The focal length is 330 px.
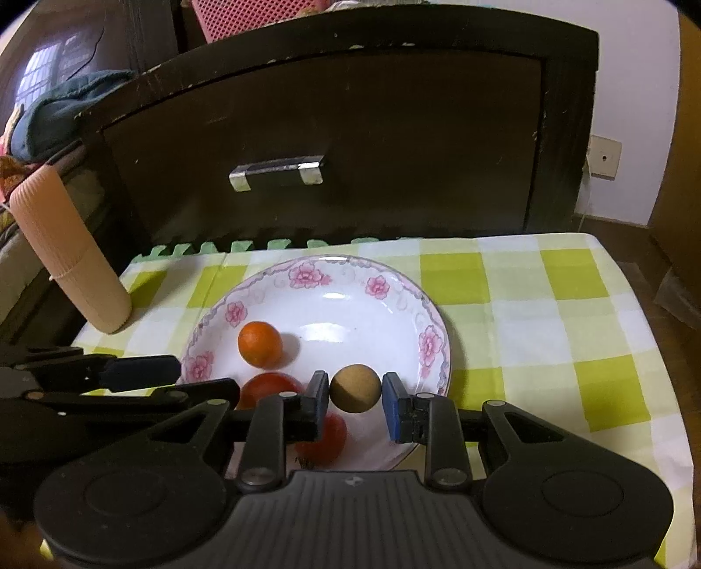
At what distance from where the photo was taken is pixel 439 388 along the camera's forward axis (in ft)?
0.56

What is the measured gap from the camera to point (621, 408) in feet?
0.51

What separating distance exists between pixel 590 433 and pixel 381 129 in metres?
0.27

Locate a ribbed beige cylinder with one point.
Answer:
(66, 258)

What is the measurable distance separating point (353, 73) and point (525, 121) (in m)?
0.14

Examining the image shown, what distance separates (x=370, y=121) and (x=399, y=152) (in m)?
0.04

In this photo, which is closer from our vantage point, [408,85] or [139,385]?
[139,385]

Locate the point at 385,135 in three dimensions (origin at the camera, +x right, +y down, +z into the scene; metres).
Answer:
(0.026, -0.135, 0.236)

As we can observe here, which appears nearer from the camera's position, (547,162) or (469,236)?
(547,162)

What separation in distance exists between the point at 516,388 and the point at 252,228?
289 millimetres

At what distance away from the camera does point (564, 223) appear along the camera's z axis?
0.25 m

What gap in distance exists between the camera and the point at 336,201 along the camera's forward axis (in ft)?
0.95

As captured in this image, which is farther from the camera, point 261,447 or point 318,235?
point 318,235

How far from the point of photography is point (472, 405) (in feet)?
0.62

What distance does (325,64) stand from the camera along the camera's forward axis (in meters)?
0.20

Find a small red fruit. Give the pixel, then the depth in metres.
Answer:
[333, 438], 0.163 metres

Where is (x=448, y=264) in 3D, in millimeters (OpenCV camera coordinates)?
(81, -34, 269)

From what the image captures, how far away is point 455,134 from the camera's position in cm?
22.3

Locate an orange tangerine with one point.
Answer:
[260,344]

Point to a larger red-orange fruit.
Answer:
(263, 390)

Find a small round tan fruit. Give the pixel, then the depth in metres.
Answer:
(355, 388), 0.132 metres

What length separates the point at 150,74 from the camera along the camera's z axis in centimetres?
20.5
